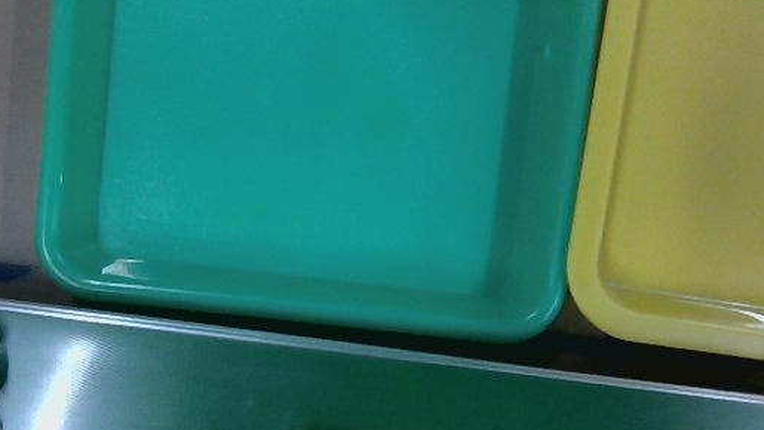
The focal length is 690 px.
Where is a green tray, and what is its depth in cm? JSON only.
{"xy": [324, 134], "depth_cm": 34.3}
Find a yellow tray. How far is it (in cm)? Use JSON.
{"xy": [692, 245], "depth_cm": 35.0}
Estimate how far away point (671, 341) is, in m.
0.33
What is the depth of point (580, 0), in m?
0.32
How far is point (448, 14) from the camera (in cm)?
33.9
